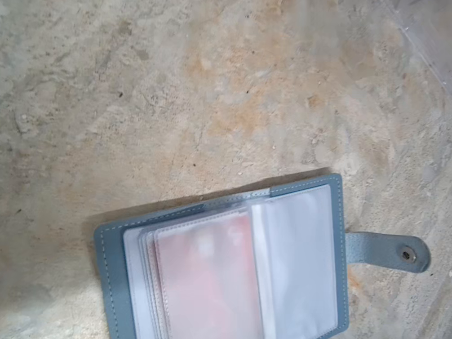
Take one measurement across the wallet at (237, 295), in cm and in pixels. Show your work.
Real size ≈ 18.6 cm
Edge pixels: (108, 325), (428, 251)
Size in pixels = √((428 - 108)² + (325 - 251)²) = 328 px
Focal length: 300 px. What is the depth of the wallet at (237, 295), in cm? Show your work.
Depth = focal length × real size / size in pixels = 300 × 18.6 / 328 = 17.0 cm
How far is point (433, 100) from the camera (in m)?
0.24
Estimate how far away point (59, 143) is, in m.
0.14
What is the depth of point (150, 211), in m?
0.16
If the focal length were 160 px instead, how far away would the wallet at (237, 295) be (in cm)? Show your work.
Depth = focal length × real size / size in pixels = 160 × 18.6 / 328 = 9.1 cm
